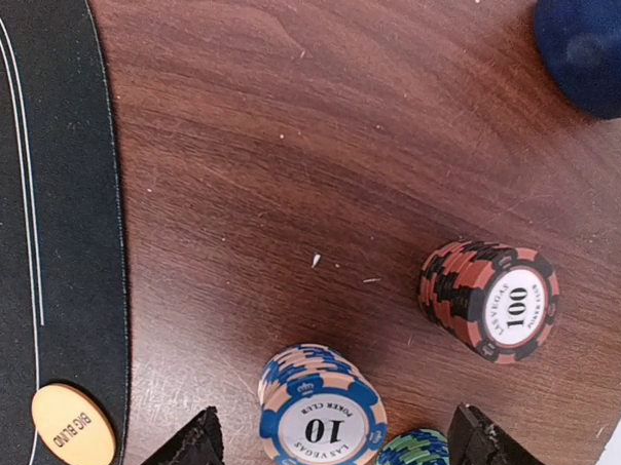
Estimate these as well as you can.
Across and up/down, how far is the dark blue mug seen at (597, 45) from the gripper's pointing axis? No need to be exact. 11 cm right, 12 cm up
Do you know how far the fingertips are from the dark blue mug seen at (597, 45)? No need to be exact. 18 cm
